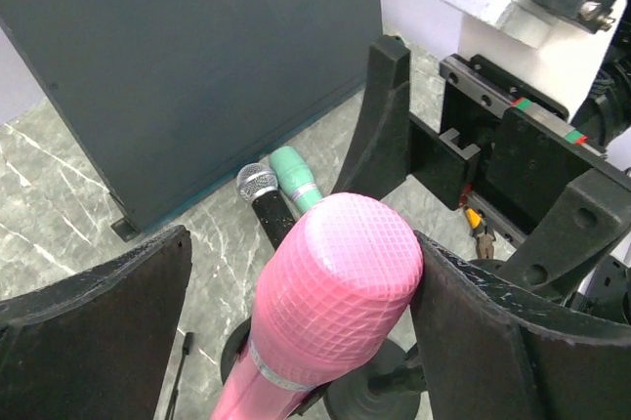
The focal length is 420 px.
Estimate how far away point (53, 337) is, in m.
0.07
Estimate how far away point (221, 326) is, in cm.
47.1
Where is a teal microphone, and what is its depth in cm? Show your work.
Position in the image: (296, 180)
Edges: (282, 187), (309, 168)
Span in the image = √((309 − 282)² + (187 − 168)²) = 33 px
Physical span ≈ 4.3 cm
Depth = focal length × physical span / span in the image = 420 × 4.3 / 33 = 54.7 cm
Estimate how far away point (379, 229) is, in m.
0.12
